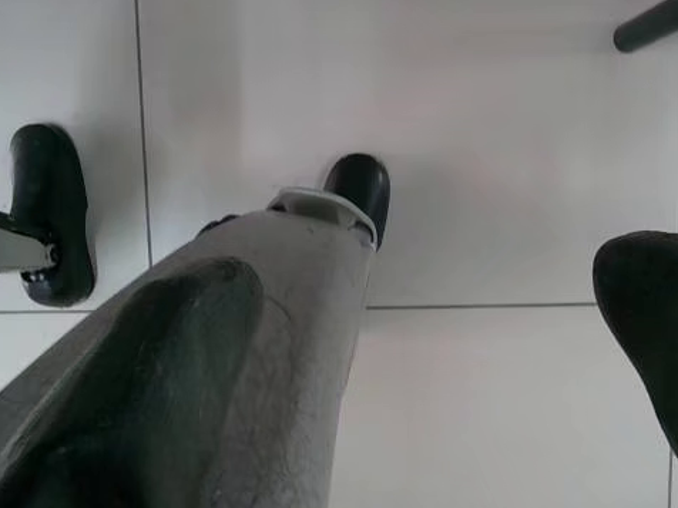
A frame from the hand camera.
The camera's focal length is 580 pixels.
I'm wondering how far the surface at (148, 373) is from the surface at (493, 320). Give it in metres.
around 0.579 m
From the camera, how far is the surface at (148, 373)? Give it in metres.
around 0.069 m
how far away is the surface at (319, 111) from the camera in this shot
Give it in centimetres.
around 59.3 cm
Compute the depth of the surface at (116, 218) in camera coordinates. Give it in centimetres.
around 63.3 cm
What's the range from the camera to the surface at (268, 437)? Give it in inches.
around 4.6 in
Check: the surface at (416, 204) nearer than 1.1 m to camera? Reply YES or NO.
YES
